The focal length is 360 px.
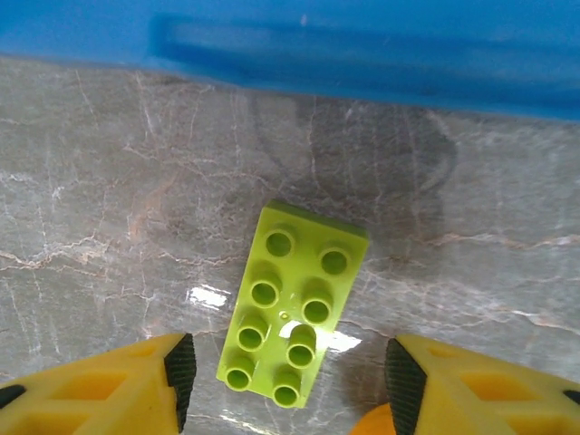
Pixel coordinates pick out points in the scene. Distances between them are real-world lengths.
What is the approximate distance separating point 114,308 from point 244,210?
0.209 ft

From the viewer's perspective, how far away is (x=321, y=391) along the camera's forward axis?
12.7 centimetres

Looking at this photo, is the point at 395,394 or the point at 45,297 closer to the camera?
the point at 395,394

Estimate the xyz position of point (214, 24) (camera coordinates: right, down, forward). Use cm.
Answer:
(-0.9, -2.6, 4.6)

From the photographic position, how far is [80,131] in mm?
113

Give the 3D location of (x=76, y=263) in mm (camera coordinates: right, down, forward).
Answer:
(-75, 16, 127)

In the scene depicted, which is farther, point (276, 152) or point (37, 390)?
point (276, 152)

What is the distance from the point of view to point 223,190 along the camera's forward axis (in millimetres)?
111

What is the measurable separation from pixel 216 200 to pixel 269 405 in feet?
0.260

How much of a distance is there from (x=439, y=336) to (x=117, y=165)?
118mm

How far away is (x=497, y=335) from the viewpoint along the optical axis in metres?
0.111

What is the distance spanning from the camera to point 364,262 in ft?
0.364

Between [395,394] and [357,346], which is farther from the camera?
[357,346]

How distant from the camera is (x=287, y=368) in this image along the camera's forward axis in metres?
0.114

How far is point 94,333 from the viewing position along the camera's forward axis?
0.135m

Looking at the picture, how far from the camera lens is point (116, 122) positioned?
11.0 centimetres

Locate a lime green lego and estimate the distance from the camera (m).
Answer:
[292, 304], 0.107 m
